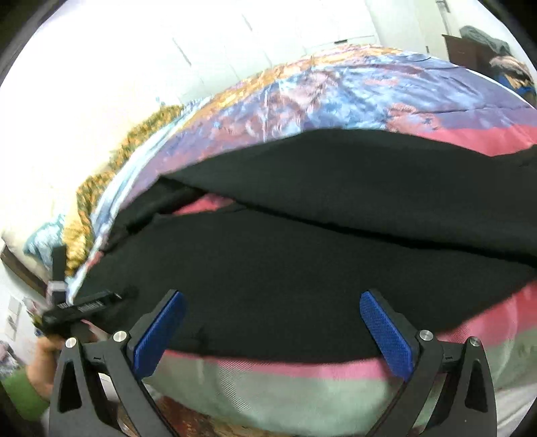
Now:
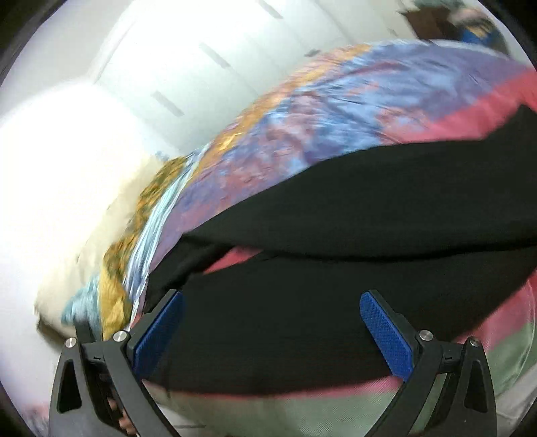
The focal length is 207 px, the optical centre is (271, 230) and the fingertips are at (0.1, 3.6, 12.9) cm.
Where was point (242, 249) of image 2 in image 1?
[215, 196]
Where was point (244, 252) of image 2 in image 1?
[217, 201]
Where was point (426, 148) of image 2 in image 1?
[431, 144]
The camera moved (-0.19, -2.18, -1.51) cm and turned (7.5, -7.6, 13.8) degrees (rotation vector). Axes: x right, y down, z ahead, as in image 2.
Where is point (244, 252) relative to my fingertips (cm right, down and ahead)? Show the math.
Match in image 1: (217, 201)
Lens distortion: too large to triangulate
Estimated depth ~ 30.3 cm
Right of the camera = (x - centre x) * depth / focal length = (244 - 271) * 30.3 / 207 = -4.0 cm
Down from the camera = (y - centre y) * depth / focal length = (252 - 230) * 30.3 / 207 = 3.2 cm
Offset = (right, down, depth) - fingertips = (-4.0, 3.2, 30.3) - (0.1, 3.6, 12.9) = (-4.1, -0.4, 17.4) cm
Is that point where the fingertips would close? no
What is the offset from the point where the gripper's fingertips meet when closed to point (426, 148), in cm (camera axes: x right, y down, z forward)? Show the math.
Match in image 1: (431, 144)
Lens distortion: too large to triangulate
Estimated depth ~ 16.3 cm
Right of the camera ~ 16.7 cm
Down from the camera ~ -8.9 cm
Offset = (right, down, depth) - fingertips = (16.7, -8.9, 16.3) - (0.1, 3.6, 12.9) = (16.6, -12.5, 3.4) cm
Is that point where the fingertips would close? no
